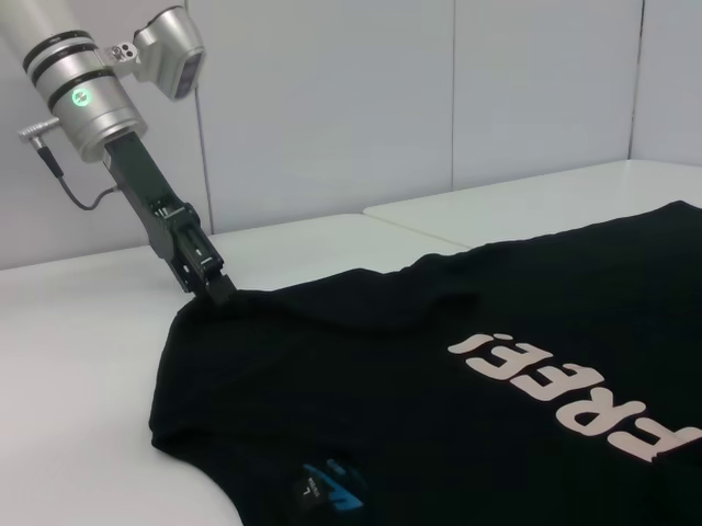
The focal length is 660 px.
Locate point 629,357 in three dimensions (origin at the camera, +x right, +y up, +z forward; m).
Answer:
(0.183, -0.063, 0.453)

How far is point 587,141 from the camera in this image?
1158 mm

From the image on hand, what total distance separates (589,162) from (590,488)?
37.35 inches

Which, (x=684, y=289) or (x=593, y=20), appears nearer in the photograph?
(x=684, y=289)

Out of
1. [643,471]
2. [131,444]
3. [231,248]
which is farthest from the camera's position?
[231,248]

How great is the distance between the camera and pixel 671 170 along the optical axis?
111.2 centimetres

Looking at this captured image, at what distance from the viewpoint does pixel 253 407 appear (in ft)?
1.339

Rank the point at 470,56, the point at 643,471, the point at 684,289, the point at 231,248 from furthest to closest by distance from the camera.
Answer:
1. the point at 470,56
2. the point at 231,248
3. the point at 684,289
4. the point at 643,471

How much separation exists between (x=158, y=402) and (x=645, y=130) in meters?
1.048

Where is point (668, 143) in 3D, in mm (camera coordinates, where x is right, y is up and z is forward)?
(535, 210, 1156)

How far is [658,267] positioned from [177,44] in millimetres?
478

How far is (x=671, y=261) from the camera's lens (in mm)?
650

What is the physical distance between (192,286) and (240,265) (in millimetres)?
136

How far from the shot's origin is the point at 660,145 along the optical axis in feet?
3.835

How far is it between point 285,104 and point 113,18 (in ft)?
0.736

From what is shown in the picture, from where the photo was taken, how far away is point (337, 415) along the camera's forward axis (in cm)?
39.6

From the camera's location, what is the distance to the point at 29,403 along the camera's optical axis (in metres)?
0.436

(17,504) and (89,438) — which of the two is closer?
(17,504)

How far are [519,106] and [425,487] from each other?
84.6 cm

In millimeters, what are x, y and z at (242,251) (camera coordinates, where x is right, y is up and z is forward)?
(-132, 15, 761)

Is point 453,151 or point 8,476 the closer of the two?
point 8,476

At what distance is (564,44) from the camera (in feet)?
3.509

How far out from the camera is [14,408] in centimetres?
43.2
